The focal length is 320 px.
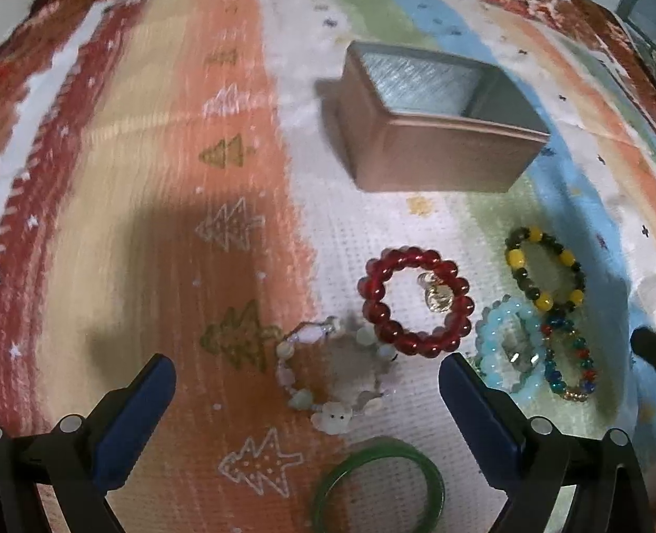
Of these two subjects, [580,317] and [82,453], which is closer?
[82,453]

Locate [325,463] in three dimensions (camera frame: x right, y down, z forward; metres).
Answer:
(0.000, 0.101, 0.144)

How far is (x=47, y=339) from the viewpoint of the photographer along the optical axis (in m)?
0.143

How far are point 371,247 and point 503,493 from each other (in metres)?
0.186

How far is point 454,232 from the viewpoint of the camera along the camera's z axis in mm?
219

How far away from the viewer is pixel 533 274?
0.707 feet

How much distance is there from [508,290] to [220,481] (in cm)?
22.0

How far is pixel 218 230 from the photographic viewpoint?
18.9 cm

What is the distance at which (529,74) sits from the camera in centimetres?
35.2

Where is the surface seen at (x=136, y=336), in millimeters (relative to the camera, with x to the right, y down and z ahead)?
(-107, 40, 156)

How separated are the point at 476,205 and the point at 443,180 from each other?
39mm

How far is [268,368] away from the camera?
160mm

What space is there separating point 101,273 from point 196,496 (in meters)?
0.144

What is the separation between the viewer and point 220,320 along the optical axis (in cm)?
16.6

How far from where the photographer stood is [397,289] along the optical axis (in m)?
0.192

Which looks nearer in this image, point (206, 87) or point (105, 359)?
point (105, 359)
